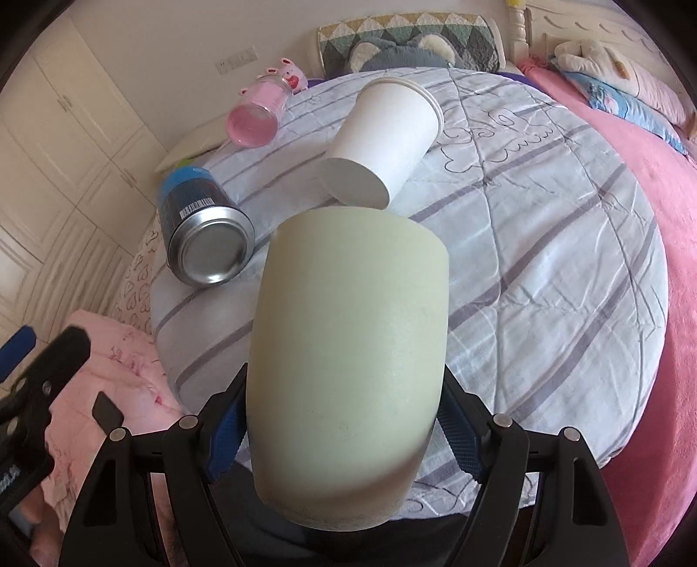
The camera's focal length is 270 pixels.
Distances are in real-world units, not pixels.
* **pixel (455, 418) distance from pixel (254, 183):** 256 mm
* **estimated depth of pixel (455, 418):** 80 mm
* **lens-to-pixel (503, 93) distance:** 223 mm
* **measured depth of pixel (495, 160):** 172 mm
